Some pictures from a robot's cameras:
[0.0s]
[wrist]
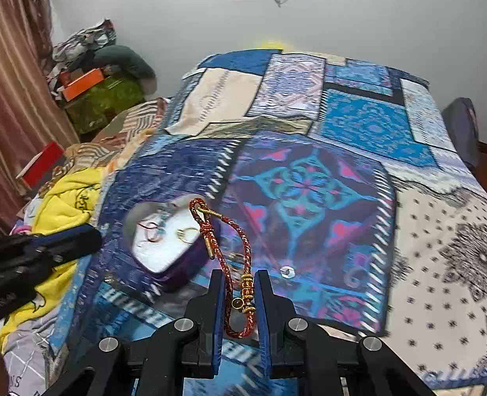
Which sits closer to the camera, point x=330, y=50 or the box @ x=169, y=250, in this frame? The box @ x=169, y=250.
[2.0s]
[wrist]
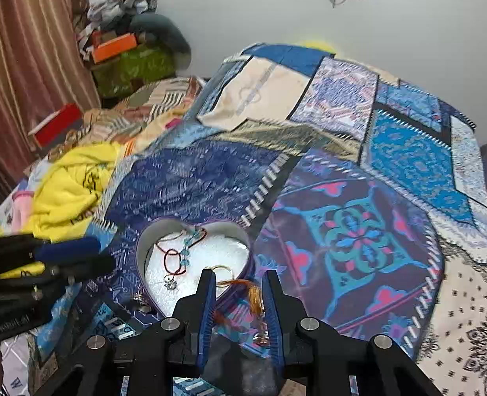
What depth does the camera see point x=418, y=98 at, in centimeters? 49.8 cm.
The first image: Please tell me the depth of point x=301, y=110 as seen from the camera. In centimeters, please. 54.0 cm.
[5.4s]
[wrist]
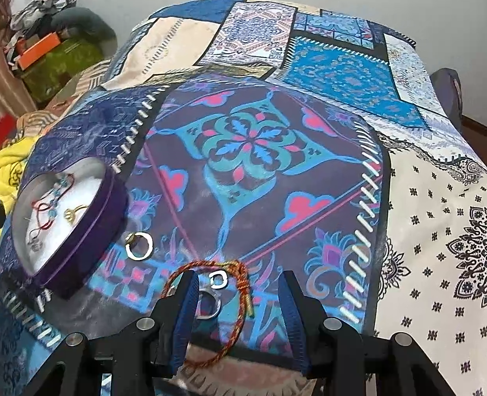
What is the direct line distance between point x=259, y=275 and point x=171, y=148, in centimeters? 11.5 cm.
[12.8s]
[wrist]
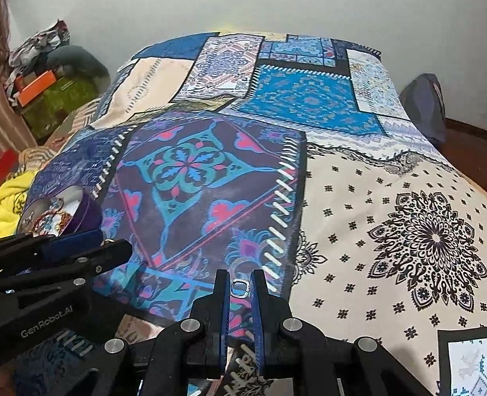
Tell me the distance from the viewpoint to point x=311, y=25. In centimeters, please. 102.7 cm.
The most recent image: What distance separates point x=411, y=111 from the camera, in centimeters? 102.3 cm.
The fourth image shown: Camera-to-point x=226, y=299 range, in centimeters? 9.2 cm.
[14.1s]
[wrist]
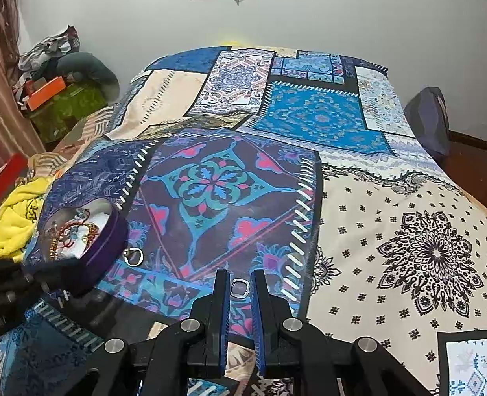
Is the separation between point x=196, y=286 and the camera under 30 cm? Yep.
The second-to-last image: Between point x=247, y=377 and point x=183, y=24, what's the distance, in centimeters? 154.1 cm.
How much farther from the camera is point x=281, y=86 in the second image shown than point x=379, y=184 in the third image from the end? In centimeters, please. 39.5 cm.
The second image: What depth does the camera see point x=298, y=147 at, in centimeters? 31.6 cm.
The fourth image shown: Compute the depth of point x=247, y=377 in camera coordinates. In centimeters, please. 11.4 cm.
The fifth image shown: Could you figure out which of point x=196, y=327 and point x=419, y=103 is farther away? Point x=419, y=103.
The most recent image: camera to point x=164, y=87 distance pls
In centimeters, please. 58.1 cm.
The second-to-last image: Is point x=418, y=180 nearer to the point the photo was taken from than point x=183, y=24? Yep.
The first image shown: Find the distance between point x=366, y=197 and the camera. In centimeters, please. 23.8 cm.
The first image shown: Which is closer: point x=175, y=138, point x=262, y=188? Point x=262, y=188.
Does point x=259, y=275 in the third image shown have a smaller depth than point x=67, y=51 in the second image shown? Yep.
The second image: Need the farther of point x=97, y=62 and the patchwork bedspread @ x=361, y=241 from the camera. Point x=97, y=62.
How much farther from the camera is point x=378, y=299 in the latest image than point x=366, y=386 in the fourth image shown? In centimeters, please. 9.5 cm.
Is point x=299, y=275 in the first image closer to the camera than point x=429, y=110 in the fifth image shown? Yep.
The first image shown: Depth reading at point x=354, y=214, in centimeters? 23.1 cm.
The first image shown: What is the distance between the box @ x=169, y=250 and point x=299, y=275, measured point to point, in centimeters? 12.6 cm.
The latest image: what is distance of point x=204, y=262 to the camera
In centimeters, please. 20.3 cm.
